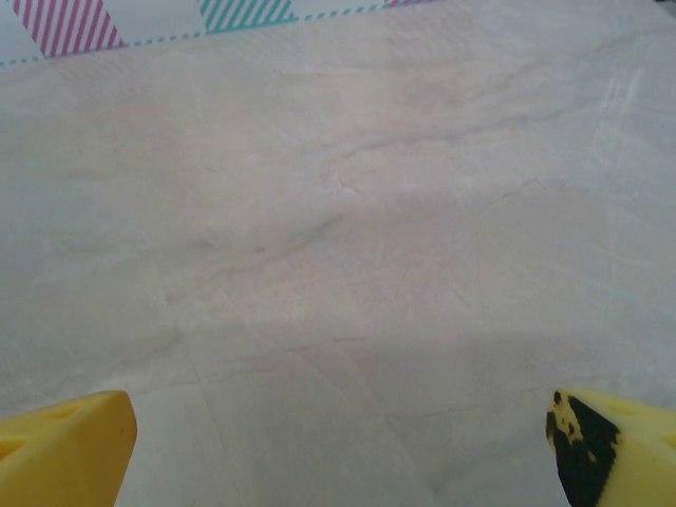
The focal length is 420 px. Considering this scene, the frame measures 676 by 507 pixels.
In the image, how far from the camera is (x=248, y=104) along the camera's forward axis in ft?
0.97

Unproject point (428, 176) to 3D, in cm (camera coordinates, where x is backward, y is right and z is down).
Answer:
(-22.4, 5.1, -4.2)

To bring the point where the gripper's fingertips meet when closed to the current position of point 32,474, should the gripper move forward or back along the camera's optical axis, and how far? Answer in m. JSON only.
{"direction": "back", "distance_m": 0.028}

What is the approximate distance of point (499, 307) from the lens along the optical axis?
0.17 meters

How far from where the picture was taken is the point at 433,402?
0.15 m

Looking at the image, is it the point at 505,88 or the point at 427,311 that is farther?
the point at 505,88

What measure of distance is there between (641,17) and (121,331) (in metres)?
0.39

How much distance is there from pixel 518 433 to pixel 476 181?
12.6cm

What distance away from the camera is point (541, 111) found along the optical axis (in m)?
0.25

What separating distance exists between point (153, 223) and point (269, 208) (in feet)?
0.22

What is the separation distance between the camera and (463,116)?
252 millimetres

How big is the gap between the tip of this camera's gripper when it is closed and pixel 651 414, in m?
0.06

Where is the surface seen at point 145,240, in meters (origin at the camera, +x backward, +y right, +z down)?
(-0.223, -0.101, -0.008)

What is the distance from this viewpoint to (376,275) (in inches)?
7.44

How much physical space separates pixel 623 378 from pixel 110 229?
0.25 metres

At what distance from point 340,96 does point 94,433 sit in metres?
0.26

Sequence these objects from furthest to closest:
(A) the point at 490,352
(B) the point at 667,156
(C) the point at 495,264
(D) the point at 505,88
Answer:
1. (D) the point at 505,88
2. (B) the point at 667,156
3. (C) the point at 495,264
4. (A) the point at 490,352

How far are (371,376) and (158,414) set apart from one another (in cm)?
8.5

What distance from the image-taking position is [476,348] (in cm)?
16.1

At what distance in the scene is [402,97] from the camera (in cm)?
27.3

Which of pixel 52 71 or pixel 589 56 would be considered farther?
pixel 52 71

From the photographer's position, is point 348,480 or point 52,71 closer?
point 348,480

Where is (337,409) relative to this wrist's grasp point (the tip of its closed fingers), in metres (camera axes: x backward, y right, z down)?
(-0.061, 0.000, 0.022)

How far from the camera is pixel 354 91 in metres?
0.29

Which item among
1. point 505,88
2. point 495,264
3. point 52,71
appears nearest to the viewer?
point 495,264

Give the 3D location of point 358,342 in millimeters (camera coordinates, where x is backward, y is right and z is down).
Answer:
(-170, 10, 36)

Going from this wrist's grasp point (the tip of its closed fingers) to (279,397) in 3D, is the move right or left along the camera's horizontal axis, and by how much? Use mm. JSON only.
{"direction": "left", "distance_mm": 22}
